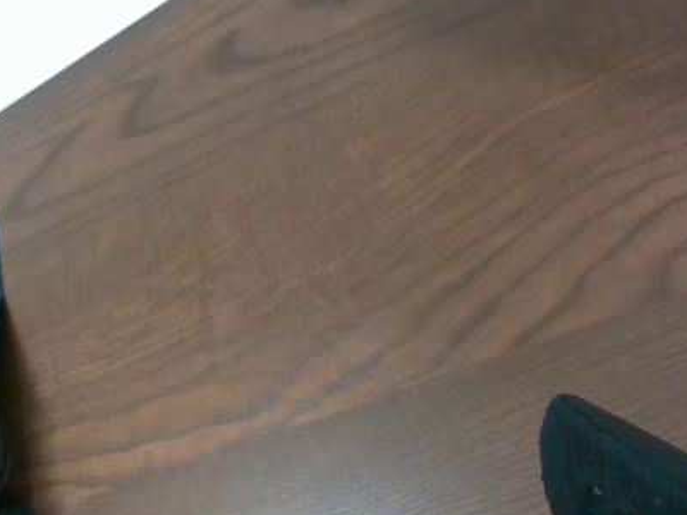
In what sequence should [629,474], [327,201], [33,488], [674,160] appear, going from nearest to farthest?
[629,474], [674,160], [327,201], [33,488]

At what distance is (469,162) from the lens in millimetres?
344

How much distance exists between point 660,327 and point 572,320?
3.9cm

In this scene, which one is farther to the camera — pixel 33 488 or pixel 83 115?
pixel 83 115

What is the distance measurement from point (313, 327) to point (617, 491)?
276mm

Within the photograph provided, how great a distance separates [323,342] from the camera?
350 millimetres

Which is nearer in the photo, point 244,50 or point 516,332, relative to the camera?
point 516,332

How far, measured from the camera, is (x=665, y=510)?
75 millimetres

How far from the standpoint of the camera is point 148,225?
0.405 m

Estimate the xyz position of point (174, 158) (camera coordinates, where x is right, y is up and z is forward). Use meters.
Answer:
(-0.129, 0.075, 0.409)

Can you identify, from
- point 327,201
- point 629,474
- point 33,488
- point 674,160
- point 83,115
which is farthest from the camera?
point 83,115

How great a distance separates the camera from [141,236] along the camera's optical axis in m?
0.405

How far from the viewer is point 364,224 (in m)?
0.356

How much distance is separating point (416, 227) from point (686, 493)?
278mm

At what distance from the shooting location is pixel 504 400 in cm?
31.6

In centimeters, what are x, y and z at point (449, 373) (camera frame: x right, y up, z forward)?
(5.8, -6.5, 32.7)

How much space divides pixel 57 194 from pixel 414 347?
0.316 m

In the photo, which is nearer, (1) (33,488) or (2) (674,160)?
(2) (674,160)

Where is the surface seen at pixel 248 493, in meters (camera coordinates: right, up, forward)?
(-0.060, -0.147, 0.346)

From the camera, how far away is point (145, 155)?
1.371 ft

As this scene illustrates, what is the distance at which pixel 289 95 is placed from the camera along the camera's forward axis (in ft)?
1.278

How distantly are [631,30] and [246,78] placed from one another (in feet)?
0.796

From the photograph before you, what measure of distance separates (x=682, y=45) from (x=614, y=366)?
0.581 feet
